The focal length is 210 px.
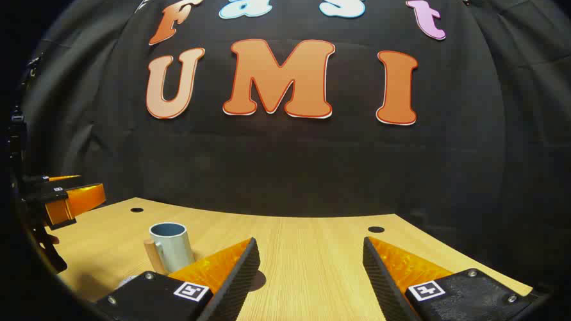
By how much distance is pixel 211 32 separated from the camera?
2.058 ft

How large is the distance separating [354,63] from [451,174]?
0.565 m

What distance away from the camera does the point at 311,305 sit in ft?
0.832

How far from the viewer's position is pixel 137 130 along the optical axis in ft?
2.388

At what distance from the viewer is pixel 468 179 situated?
0.549 m

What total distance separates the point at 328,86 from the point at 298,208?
0.472 meters

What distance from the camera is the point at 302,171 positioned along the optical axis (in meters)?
0.662

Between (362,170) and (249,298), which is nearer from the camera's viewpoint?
(249,298)

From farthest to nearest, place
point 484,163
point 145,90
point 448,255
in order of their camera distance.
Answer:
point 145,90
point 484,163
point 448,255

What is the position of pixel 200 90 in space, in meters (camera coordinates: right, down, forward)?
(-0.320, -0.285, 0.667)

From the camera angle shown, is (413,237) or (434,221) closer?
(413,237)

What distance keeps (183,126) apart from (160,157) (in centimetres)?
18.6

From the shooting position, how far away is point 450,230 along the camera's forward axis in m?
0.590

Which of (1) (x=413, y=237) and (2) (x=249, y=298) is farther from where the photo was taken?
(1) (x=413, y=237)

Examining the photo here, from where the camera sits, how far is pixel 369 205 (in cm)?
64.8

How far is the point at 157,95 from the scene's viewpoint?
2.282 ft

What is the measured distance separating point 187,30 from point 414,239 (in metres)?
1.199

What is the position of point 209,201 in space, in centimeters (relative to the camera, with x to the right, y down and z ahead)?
(-29.2, 17.8, 73.6)

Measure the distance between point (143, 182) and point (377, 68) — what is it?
105.5cm

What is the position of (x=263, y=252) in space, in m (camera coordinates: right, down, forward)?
(-0.059, 0.255, 0.454)

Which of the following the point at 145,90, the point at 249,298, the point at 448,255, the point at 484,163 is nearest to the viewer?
the point at 249,298

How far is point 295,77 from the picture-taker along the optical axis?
1.980ft

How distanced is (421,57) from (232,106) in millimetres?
695
